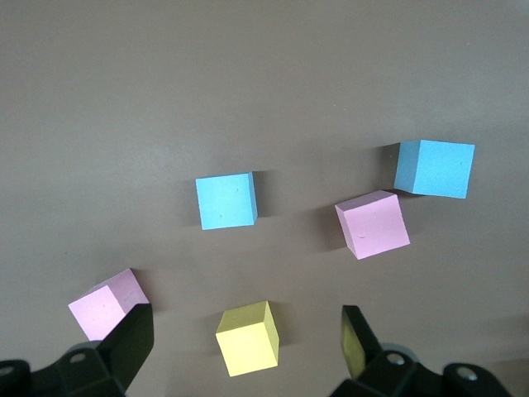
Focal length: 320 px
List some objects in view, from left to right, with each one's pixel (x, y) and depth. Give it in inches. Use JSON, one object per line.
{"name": "pink cube", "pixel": [103, 307], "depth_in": 15.4}
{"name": "blue cube", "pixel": [225, 201], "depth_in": 14.4}
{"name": "yellow cube", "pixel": [247, 337], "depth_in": 15.2}
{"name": "pink cube", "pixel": [372, 223], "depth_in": 14.2}
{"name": "blue cube", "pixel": [425, 167], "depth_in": 13.7}

